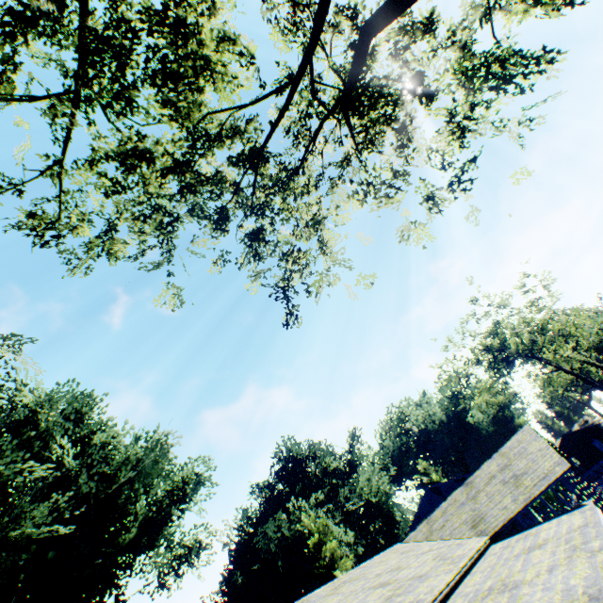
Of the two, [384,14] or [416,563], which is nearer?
[384,14]

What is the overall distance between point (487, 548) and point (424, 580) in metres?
4.60

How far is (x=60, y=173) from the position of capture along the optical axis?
979 centimetres

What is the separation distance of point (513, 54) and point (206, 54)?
768cm

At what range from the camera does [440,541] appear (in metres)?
14.7

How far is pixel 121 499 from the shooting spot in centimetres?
2872

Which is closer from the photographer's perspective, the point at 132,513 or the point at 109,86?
the point at 109,86

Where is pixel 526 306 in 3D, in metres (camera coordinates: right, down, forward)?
(27.51, 0.63, 36.91)

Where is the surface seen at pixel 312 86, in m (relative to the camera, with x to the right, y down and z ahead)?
(0.23, -4.54, 6.35)

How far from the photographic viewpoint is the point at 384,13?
5758 millimetres

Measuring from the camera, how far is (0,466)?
20422mm

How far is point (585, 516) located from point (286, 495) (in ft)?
154

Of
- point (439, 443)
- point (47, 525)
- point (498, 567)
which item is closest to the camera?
point (498, 567)

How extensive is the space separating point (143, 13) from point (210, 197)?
14.3 ft

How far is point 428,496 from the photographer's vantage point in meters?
34.4

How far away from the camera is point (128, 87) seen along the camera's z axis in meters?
7.95

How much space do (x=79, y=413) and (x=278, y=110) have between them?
32.6m

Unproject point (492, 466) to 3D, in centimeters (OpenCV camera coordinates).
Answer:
(1045, 906, 1652)

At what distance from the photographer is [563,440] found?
53.8 meters

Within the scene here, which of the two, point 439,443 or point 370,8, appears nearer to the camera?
point 370,8

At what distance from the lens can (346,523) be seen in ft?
141

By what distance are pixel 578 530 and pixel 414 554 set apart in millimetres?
8106

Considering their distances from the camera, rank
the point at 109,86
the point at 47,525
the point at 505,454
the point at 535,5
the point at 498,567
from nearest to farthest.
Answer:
the point at 535,5 < the point at 498,567 < the point at 109,86 < the point at 505,454 < the point at 47,525
